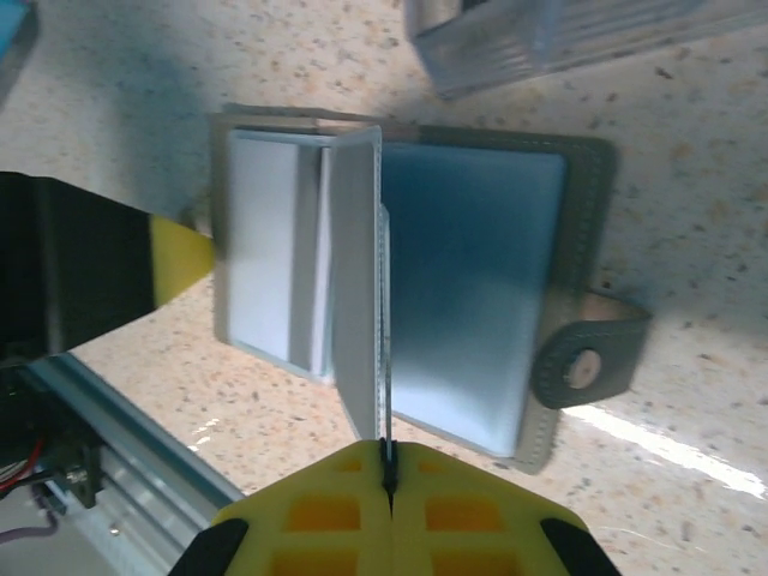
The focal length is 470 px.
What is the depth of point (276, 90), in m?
0.184
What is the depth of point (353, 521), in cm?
6.9
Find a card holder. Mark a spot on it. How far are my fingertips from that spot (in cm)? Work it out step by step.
Where the fingertips would meet: pixel (392, 467), depth ≈ 9.3 cm
Card holder: pixel (481, 221), depth ≈ 13.8 cm
Forward = object depth − fingertip depth = 13.8 − 9.3 = 4.5 cm
Right of the fingertips ≈ 2.7 cm
Down from the fingertips ≈ -5.6 cm
Distance = √(forward² + right² + down²) = √(4.5² + 2.7² + (-5.6)²) = 7.7 cm
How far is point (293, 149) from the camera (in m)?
0.169
